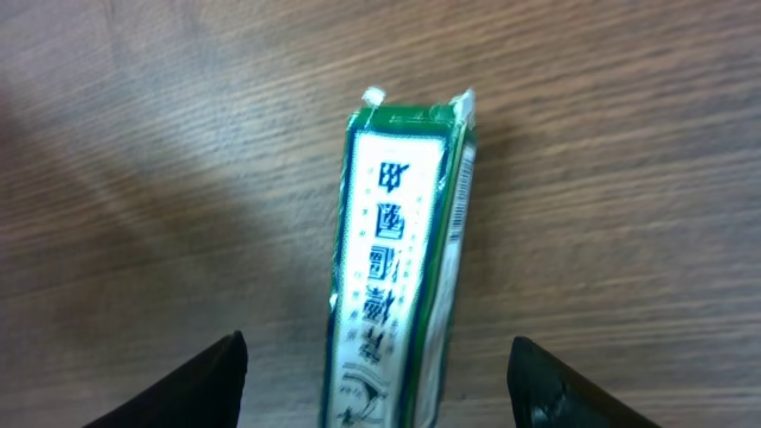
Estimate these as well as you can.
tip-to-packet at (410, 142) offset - right: 0.008 m, then up: 0.049 m, then forward: 0.016 m
